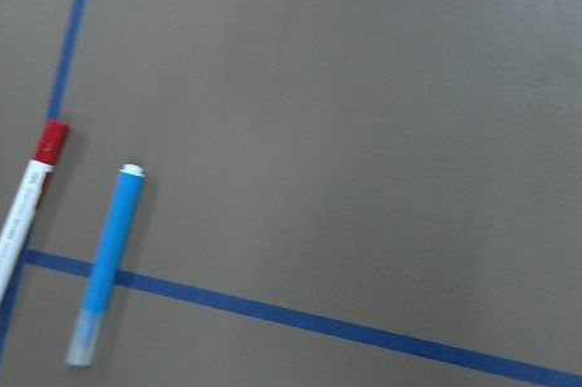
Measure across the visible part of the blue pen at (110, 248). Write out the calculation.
Actual span ≈ 13.5 cm
Endpoints: (77, 365), (134, 166)
Span in pixels = √((134 - 77)² + (365 - 166)²) = 207 px
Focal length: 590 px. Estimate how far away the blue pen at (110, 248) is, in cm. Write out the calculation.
Depth = focal length × actual span / span in pixels = 590 × 13.5 / 207 = 38.5 cm
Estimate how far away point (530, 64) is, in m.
0.37
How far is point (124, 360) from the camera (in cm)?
38.6
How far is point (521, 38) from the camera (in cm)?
37.7
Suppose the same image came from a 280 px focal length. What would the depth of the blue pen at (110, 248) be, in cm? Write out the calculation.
Depth = focal length × actual span / span in pixels = 280 × 13.5 / 207 = 18.3 cm
